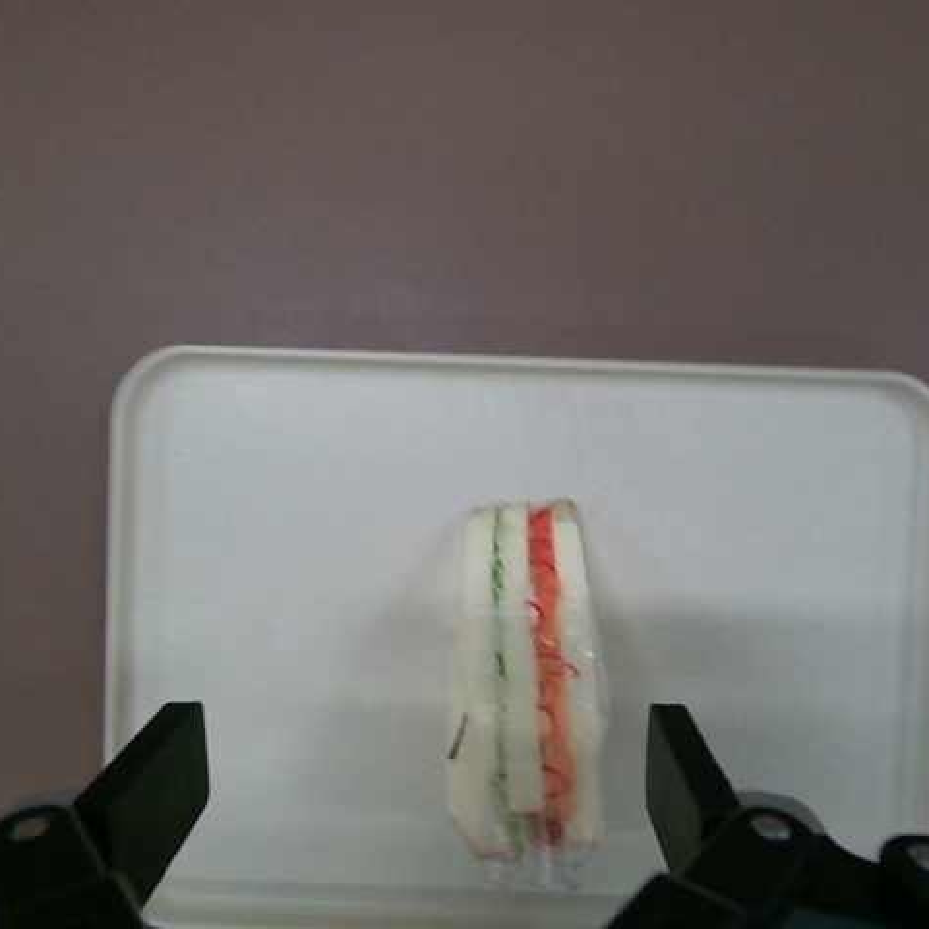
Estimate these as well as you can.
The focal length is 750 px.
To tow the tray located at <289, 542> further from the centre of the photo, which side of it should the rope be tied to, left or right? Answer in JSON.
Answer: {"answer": "left"}
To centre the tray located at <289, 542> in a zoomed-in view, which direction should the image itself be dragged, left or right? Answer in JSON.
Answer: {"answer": "right"}
